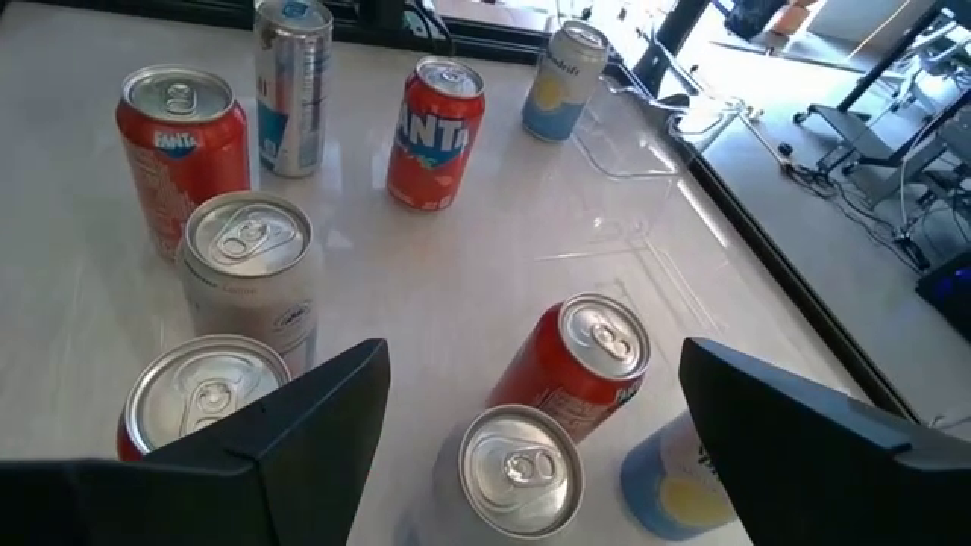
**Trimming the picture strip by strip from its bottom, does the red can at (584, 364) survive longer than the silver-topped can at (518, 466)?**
Yes

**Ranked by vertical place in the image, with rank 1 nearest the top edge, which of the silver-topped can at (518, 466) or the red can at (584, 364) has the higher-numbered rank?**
The silver-topped can

